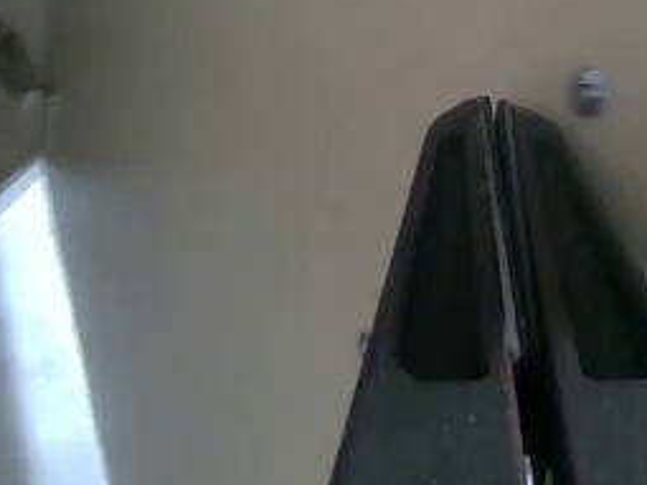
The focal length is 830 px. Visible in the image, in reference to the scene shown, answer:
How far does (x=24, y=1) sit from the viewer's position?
1.841 ft

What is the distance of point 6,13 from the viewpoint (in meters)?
0.58

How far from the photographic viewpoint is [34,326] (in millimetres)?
756

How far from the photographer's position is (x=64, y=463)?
2.376 ft
